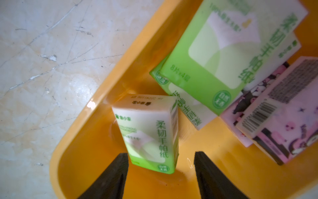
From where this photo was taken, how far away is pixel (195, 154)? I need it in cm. 9.5 centimeters
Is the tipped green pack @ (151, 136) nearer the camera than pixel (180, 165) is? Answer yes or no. Yes
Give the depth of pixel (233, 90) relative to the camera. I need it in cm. 7.5 centimeters
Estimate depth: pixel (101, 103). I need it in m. 0.070 meters
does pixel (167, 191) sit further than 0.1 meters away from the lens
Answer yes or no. Yes
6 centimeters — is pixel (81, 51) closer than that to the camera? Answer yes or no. No
